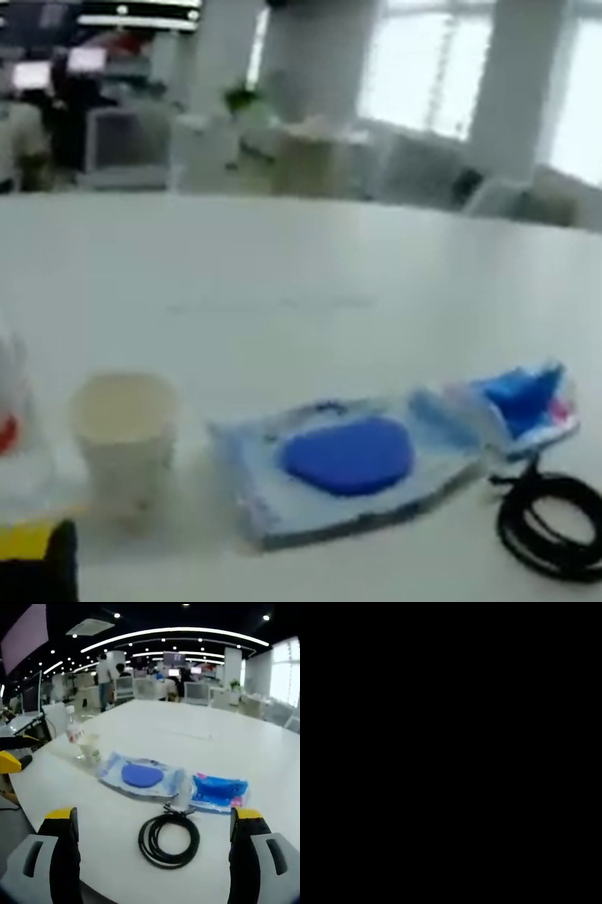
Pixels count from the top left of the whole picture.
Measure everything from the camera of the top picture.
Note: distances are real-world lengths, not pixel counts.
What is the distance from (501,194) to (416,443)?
53.75 inches

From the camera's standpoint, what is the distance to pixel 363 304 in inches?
25.64

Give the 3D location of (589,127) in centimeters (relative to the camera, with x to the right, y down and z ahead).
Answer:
(167.8, -106.4, 231.7)

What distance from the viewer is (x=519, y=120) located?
277.4 cm

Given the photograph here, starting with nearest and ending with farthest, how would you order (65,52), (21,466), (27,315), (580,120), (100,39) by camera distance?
(21,466) → (27,315) → (580,120) → (65,52) → (100,39)

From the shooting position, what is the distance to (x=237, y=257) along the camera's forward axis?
75.1 centimetres

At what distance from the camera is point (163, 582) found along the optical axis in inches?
9.19

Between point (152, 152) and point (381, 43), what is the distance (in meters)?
3.079

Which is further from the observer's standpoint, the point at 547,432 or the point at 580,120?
the point at 580,120

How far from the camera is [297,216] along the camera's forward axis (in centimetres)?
105.2

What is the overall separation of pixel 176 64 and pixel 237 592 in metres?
6.188

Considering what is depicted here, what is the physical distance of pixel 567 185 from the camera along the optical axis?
2496 millimetres

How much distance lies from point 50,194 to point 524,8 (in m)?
3.189

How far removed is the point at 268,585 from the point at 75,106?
2421 millimetres

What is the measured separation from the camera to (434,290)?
29.18 inches

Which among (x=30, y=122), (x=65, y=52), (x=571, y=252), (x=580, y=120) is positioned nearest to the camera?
(x=571, y=252)

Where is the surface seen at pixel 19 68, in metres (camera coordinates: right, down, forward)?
(-1.896, -1.537, 2.478)

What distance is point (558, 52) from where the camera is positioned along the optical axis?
2.405 metres

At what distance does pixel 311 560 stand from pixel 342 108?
4.992 metres

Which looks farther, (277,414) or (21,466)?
(277,414)

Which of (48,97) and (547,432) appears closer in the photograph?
(547,432)

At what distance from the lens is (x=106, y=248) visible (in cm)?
70.7

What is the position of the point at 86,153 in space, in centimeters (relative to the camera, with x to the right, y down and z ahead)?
(-100.8, -68.5, 199.2)
